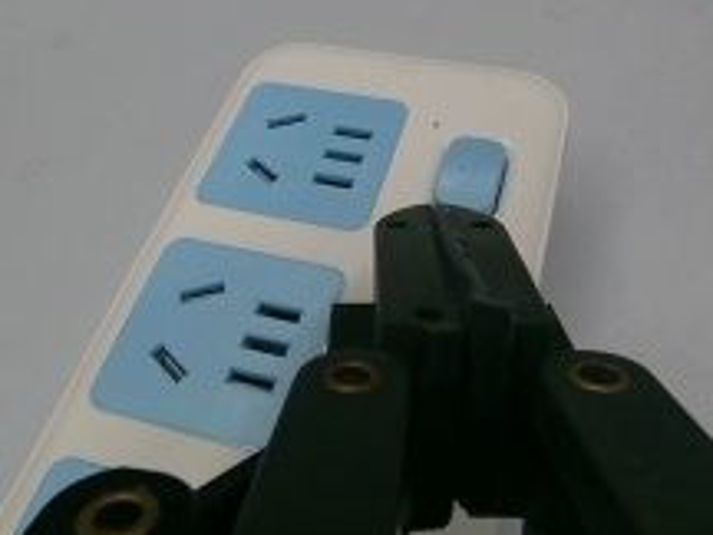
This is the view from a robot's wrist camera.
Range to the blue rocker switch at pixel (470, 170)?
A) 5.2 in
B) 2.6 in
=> A
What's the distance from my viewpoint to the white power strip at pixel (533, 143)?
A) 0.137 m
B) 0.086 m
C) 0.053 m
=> A
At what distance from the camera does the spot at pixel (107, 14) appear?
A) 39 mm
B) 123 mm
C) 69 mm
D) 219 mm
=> D
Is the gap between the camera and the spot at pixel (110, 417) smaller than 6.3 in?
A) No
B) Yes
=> B
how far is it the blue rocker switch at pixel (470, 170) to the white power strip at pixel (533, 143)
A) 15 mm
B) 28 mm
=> A
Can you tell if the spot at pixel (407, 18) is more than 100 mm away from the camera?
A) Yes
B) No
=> A
